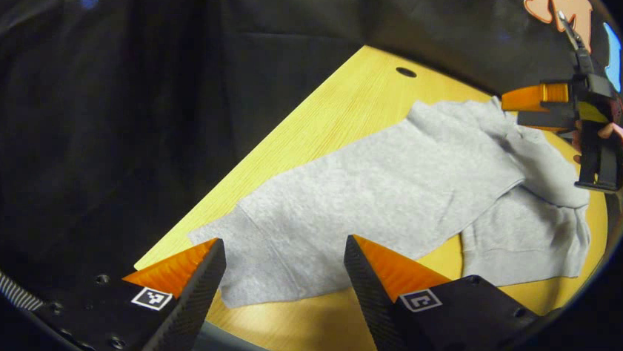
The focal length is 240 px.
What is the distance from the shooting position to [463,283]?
7.6 centimetres

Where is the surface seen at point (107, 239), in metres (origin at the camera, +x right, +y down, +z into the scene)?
(-0.441, 0.185, 0.365)

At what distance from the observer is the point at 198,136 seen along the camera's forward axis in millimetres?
596

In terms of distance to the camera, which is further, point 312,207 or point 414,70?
point 414,70

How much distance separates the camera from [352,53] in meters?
0.547

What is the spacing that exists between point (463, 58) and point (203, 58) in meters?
0.664

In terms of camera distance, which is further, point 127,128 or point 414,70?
point 414,70

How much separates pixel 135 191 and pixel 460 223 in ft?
1.921

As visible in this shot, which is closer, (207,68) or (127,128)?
(127,128)

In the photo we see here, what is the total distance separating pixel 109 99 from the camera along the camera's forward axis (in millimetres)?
276

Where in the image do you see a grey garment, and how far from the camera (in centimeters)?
(400, 191), 22.8 centimeters

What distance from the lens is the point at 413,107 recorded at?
31.2 cm

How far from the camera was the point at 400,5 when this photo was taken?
0.403 metres

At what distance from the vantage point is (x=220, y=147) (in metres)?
0.724

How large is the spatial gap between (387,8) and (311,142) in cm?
49.0

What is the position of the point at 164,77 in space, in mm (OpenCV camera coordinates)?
(-306, -224, 384)

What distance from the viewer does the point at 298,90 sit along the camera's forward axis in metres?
0.637

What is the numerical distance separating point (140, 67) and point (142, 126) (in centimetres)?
14.0

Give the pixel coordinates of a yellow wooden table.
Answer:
[332, 116]
